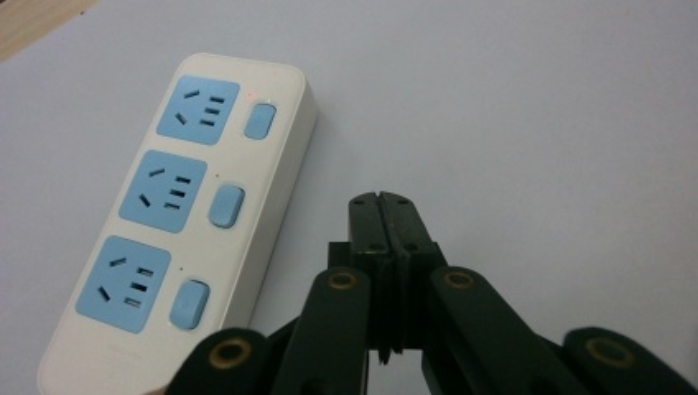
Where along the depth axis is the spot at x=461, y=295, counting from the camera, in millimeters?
67mm

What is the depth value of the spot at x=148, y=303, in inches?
5.7in

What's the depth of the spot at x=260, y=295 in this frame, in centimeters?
16.9cm

